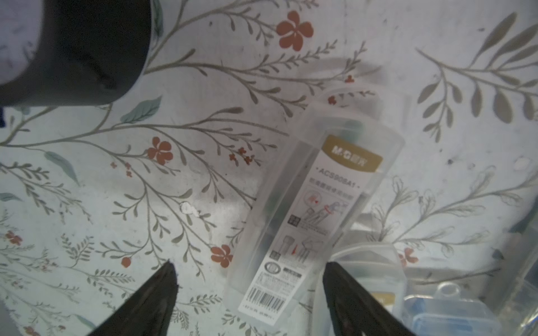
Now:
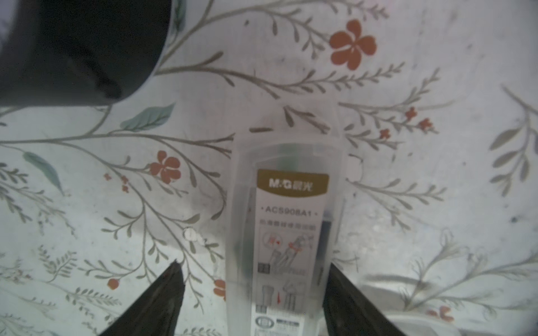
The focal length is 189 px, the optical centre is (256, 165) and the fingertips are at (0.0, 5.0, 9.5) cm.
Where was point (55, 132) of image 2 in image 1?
[69, 132]
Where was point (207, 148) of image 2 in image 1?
[191, 130]
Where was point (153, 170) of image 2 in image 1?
[150, 154]
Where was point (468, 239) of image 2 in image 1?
[415, 184]
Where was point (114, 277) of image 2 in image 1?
[126, 256]
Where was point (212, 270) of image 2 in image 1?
[207, 238]
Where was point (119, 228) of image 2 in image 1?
[126, 209]
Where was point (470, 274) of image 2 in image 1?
[423, 216]
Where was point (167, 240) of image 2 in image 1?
[168, 216]
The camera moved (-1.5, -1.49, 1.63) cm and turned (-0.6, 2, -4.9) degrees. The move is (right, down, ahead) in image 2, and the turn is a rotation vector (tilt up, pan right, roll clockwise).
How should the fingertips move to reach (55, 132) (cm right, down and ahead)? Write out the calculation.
Same point in image 1: (69, 132)
Lens distortion: small
With the camera's turn undone = (69, 132) rotated by (0.6, -2, 4.9) degrees = (59, 112)
Parallax in y = 112 − 132 = -20 px
Pixels from centre = 112 − 165 = -53 px
Depth = (focal length × move down − pixels from centre × move ahead) / parallax = (189 × (-1.49) − (-53) × 1.63) / (-20) = (-281.61 − (-86.39)) / (-20) = -195.22 / (-20) = 9.8 cm
Right of the camera = (x − centre x) × depth / focal length = (55 − 256) × 9.8 / 189 = -10.4 cm
Down from the camera = (y − centre y) × depth / focal length = (132 − 165) × 9.8 / 189 = -1.7 cm
Offset = (right, down, depth) − fingertips = (-10.4, -1.7, 9.8) − (0.0, 5.0, 9.5) = (-10.4, -6.7, 0.3) cm
Would the fingertips close on that exact spot? no
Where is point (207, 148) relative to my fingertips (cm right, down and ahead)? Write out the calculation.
Same point in image 1: (191, 130)
Lens distortion: small
With the camera's turn undone = (191, 130) rotated by (0.6, -2, 4.9) degrees = (187, 122)
Parallax in y = 122 − 148 = -26 px
Pixels from centre = 122 − 165 = -43 px
Depth = (focal length × move down − pixels from centre × move ahead) / parallax = (189 × (-1.49) − (-43) × 1.63) / (-26) = (-281.61 − (-70.09)) / (-26) = -211.52 / (-26) = 8.1 cm
Right of the camera = (x − centre x) × depth / focal length = (207 − 256) × 8.1 / 189 = -2.1 cm
Down from the camera = (y − centre y) × depth / focal length = (148 − 165) × 8.1 / 189 = -0.7 cm
Offset = (right, down, depth) − fingertips = (-2.1, -0.7, 8.1) − (0.0, 5.0, 9.5) = (-2.1, -5.7, -1.4) cm
Would the fingertips close on that exact spot? no
